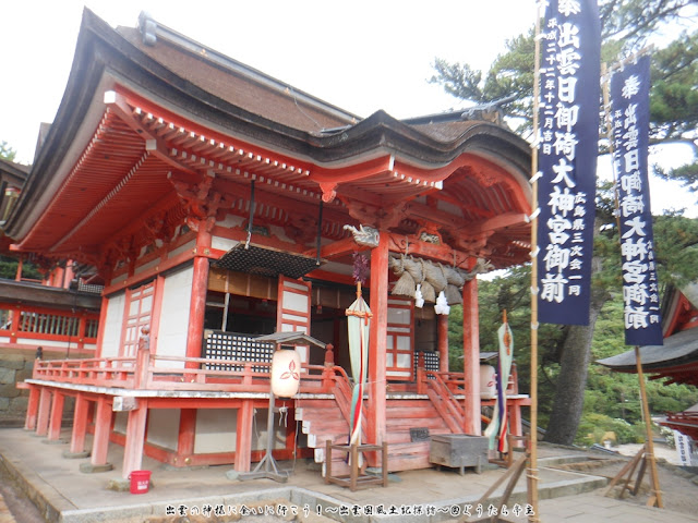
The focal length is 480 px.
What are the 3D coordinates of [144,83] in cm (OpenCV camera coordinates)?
(-265, -231, 622)

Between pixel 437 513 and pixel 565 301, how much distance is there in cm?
306

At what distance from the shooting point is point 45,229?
38.5 feet

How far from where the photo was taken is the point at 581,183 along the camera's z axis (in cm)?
614

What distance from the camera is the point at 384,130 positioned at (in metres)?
7.07

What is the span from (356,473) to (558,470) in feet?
15.9

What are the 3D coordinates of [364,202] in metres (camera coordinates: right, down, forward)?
(0.28, -1.06, 8.55)

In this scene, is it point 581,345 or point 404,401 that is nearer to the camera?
point 404,401

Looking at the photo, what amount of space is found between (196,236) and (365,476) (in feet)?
16.7

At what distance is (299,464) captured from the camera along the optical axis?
8727 mm

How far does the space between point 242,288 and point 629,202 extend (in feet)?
22.5

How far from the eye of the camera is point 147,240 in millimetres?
11297

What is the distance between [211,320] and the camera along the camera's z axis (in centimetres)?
1439

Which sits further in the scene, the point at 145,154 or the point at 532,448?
the point at 145,154

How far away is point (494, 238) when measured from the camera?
11.4 meters

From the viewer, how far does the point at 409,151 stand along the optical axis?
7.32 meters

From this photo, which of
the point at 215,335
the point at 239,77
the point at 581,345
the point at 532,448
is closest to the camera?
the point at 532,448

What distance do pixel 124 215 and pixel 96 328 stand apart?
8.20 meters

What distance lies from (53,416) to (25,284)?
609 cm

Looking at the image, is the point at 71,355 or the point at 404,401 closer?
the point at 404,401

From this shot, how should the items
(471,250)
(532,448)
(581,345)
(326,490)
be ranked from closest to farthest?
(532,448), (326,490), (471,250), (581,345)

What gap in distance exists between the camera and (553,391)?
18.2 meters

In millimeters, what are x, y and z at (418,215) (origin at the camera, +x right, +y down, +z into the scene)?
(1348, -902, 9328)
